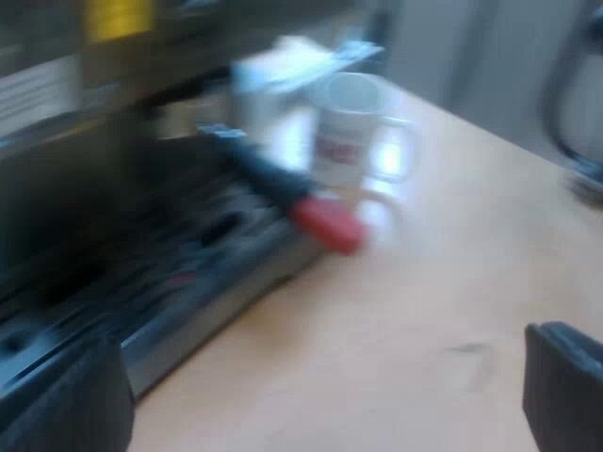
Comparing how far the white mug at (363, 132) and the handle at (283, 188) are from the camera, the farther is the white mug.
The slotted steel drip tray at (198, 282) has a depth from the camera of 43.3 centimetres.
As for pixel (223, 198) and pixel (2, 361), the farther away is pixel (223, 198).
In camera coordinates, the pale wooden bench at (424, 320) has a depth of 49.8 centimetres.
